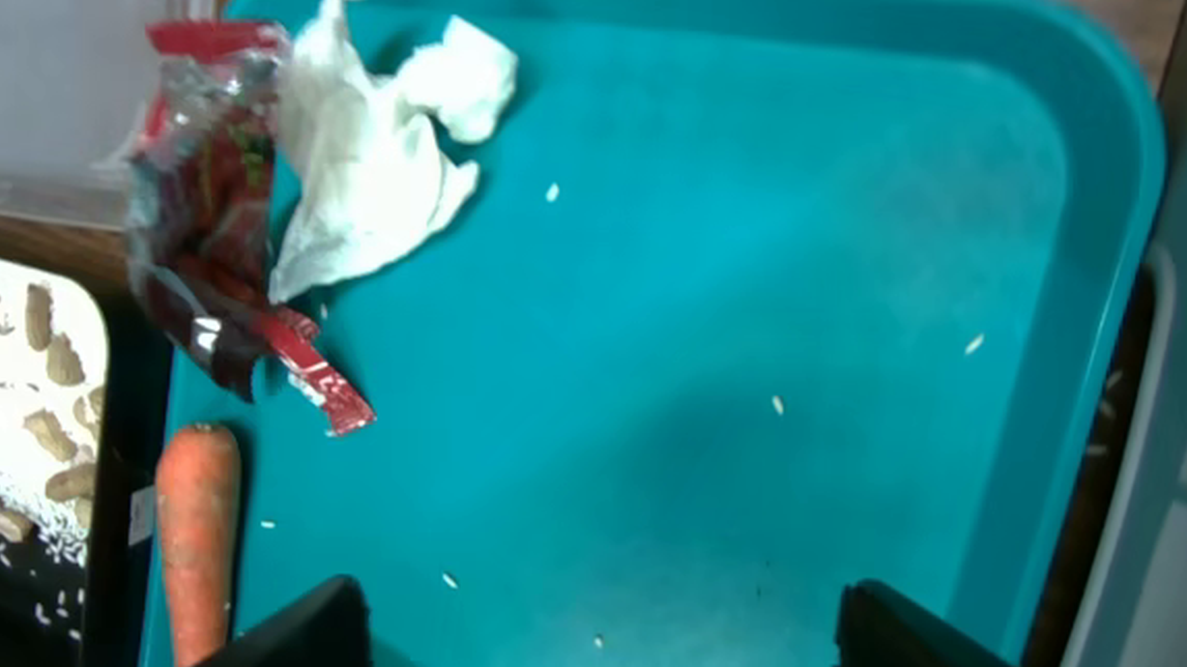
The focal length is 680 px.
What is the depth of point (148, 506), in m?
0.266
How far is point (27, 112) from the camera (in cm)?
28.8
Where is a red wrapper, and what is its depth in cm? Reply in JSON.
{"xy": [201, 164], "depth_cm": 18.5}
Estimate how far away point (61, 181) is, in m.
0.282
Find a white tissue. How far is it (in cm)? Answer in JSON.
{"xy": [386, 195], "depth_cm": 21.2}
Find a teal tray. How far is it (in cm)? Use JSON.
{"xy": [837, 237], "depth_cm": 19.6}
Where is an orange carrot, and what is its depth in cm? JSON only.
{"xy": [201, 456], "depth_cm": 24.7}
